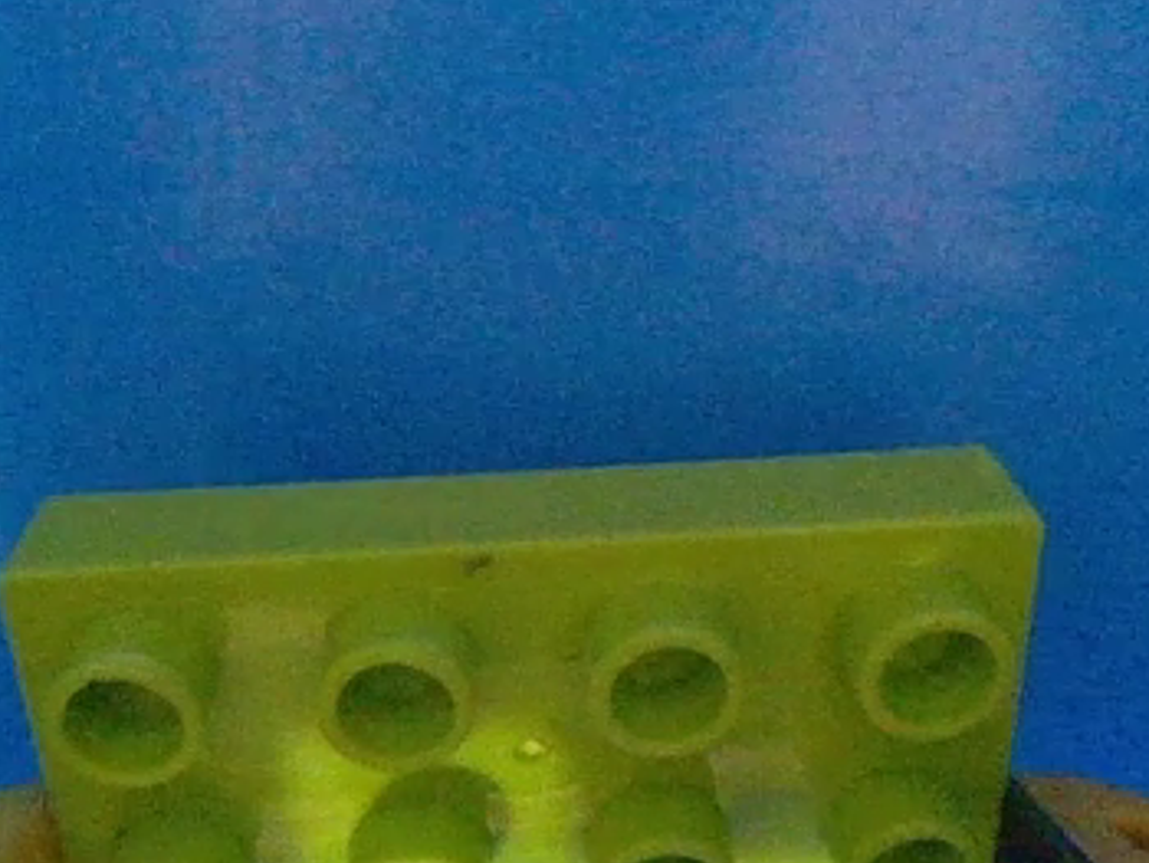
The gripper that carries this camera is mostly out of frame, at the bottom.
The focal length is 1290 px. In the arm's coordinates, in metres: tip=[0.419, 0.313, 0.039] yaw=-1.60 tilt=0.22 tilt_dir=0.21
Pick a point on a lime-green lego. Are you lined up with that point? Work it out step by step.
Lime-green lego: at (411, 716)
Where the gripper would land: (543, 854)
Gap right in the picture ≈ -0.007 m
Gap up in the picture ≈ 0.015 m
Picture right, in the arm's axes = (cos(yaw), sin(yaw)) = (cos(-1.60), sin(-1.60)) = (-0.029, -1.000)
Picture up, in the arm's axes = (-sin(yaw), cos(yaw)) = (1.000, -0.029)
Move = gap right × picture right + gap up × picture up = -0.007 × (-0.029, -1.000) + 0.015 × (1.000, -0.029) = (0.015, 0.007) m
Target = tip + move = (0.419, 0.313) + (0.015, 0.007) = (0.434, 0.320) m
Distance to move = √(0.015² + 0.007²) = 0.017 m
Lined up (within 0.02 m)? 0.017 < 0.02, so yes
